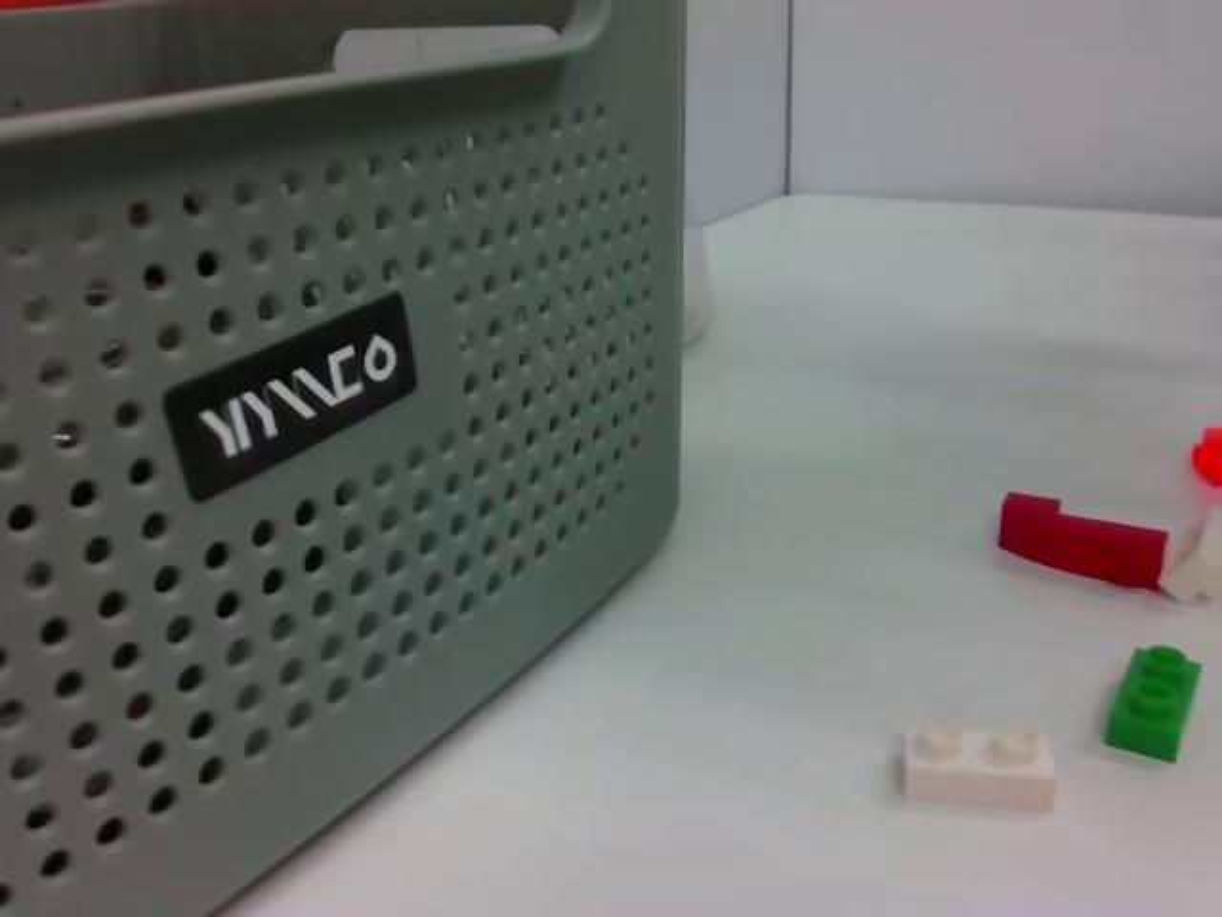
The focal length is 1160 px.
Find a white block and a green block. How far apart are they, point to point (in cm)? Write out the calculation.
White block: pixel (978, 767), depth ≈ 25.9 cm
Green block: pixel (1156, 702), depth ≈ 27.2 cm
Difference in the image plane ≈ 4.7 cm
Depth difference = 27.2 - 25.9 = 1.3 cm
Total distance = sqrt(difference in the image plane^2 + depth difference^2) = sqrt(4.7^2 + 1.3^2) = 4.9 cm
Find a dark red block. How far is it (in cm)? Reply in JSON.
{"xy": [1083, 541], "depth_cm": 34.9}
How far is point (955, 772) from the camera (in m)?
0.258
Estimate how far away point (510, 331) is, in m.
0.272
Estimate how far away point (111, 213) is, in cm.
18.4
